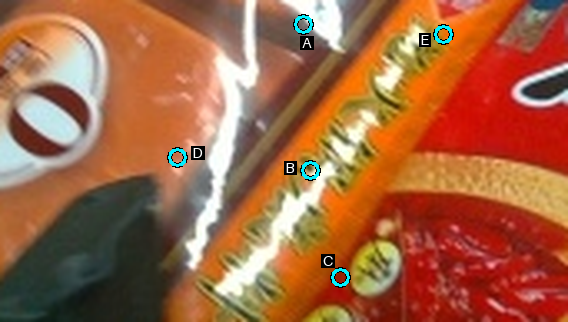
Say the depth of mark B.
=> 12 cm
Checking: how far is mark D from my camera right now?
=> 12 cm
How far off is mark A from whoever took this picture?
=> 13 cm
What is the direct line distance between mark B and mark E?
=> 3 cm
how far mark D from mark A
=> 3 cm
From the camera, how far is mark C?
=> 11 cm
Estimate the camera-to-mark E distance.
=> 12 cm
